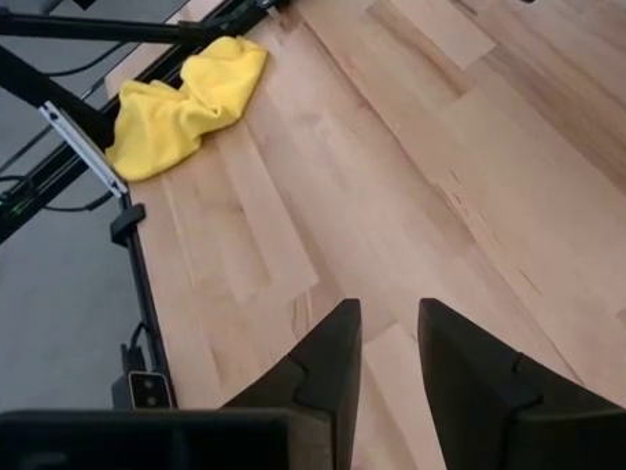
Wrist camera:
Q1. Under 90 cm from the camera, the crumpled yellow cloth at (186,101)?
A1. Yes.

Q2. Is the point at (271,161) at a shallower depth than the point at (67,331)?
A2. Yes.

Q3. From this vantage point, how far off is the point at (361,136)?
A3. 47.5 cm.

